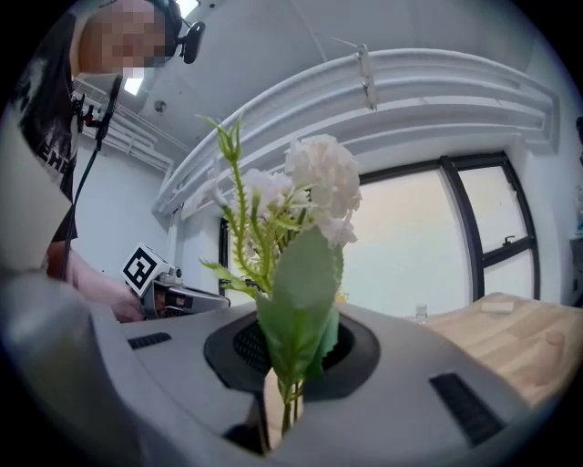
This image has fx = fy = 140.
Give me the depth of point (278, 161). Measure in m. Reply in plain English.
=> Somewhere near 1.164 meters.
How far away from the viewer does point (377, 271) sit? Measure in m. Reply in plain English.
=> 0.948 meters, roughly.
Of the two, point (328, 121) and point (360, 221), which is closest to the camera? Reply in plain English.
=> Point (328, 121) is closer to the camera.
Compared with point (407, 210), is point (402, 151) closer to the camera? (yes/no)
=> Yes.
